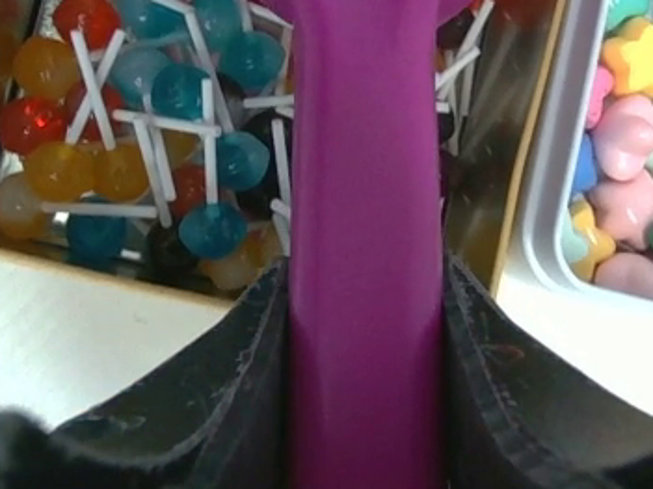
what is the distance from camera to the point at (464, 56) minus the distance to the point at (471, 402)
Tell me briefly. Looks like 11.0 cm.
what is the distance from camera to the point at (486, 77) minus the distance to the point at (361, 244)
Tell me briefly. Looks like 8.6 cm.
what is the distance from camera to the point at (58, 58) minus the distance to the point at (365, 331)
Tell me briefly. Looks like 6.9 cm.
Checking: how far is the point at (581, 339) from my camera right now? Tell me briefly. About 23.5 cm.
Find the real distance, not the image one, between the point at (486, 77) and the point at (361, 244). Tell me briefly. About 10.3 cm, straight-line.
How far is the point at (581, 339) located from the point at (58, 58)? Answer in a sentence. That's roughly 16.1 cm.
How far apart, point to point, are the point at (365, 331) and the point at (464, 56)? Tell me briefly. Close to 11.1 cm.
